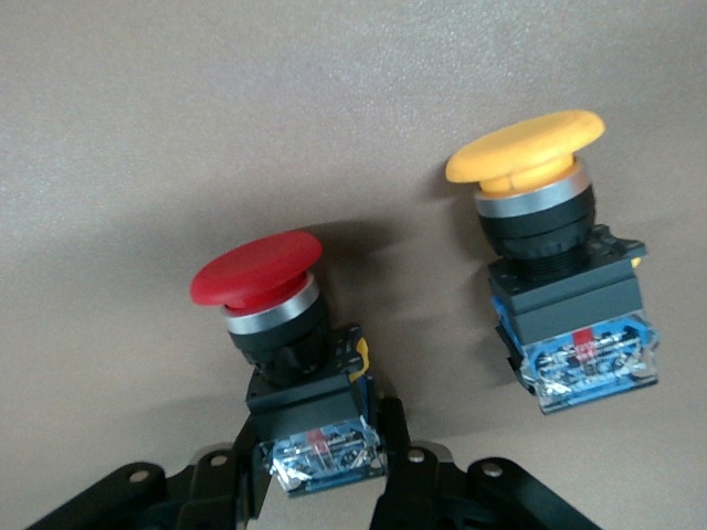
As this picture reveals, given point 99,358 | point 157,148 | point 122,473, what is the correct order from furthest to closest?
point 99,358 > point 157,148 > point 122,473

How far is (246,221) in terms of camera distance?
0.441 feet

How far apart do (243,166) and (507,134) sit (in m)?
0.076

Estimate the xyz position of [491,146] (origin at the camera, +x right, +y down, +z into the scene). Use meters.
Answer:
(0.034, -0.030, 0.107)

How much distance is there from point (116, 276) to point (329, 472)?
0.094 meters

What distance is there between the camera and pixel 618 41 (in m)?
0.114

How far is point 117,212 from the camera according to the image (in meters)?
0.136

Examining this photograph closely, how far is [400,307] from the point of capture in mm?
140

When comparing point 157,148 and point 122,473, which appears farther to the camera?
point 157,148

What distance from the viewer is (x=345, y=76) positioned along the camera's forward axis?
12.1cm

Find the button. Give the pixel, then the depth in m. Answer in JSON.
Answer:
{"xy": [281, 348], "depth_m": 0.119}

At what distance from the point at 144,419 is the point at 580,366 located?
14.9 cm

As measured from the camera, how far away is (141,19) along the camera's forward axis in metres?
0.119

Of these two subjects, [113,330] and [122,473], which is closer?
[122,473]

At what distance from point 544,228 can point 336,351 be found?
0.068 m

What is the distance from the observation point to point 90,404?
6.22 inches

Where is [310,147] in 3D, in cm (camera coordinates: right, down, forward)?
(-1.3, -3.5, 12.7)

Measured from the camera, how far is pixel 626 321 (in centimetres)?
10.7
